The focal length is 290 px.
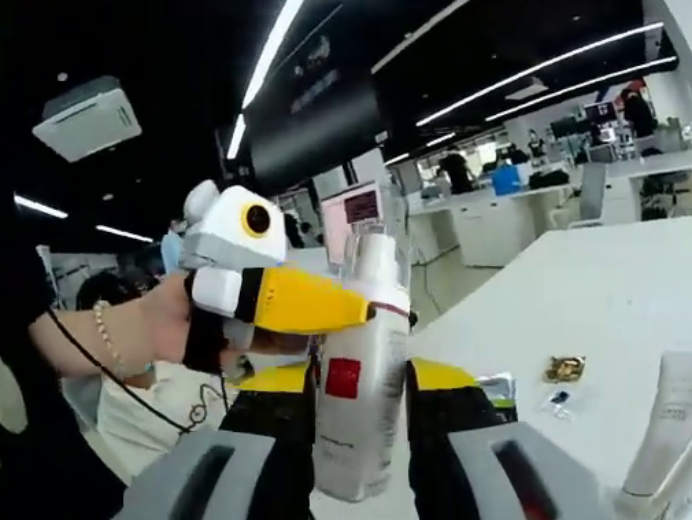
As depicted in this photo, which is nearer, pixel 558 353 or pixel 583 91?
pixel 558 353

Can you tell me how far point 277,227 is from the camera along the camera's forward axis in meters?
0.225

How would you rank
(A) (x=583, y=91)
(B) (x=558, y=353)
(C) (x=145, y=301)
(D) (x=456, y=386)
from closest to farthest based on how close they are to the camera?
(D) (x=456, y=386) → (C) (x=145, y=301) → (B) (x=558, y=353) → (A) (x=583, y=91)

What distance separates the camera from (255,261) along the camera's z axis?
0.681 ft

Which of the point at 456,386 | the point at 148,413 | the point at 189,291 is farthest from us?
the point at 148,413

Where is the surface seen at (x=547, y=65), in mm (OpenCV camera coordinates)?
(3346, -3179, 3108)

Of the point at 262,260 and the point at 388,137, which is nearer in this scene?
the point at 262,260

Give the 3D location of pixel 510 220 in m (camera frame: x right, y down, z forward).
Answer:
(1.550, -0.353, 2.403)

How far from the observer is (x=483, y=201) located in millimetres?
2652

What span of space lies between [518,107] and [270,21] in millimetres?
5256

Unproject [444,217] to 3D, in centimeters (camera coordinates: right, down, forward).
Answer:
(138.9, -58.8, 388.7)

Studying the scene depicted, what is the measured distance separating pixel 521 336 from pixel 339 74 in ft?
2.176

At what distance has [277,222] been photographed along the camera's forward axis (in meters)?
0.225

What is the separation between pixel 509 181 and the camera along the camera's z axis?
8.006 ft

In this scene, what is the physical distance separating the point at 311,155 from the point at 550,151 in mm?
5890

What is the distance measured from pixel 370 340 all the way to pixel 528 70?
547.6cm

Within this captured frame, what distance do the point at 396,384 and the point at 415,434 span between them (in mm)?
32

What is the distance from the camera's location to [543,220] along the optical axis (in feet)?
8.094

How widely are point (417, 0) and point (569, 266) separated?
2713mm

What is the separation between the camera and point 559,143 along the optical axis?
4.172 meters

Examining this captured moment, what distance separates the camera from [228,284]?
131mm

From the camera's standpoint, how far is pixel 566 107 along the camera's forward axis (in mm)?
3835
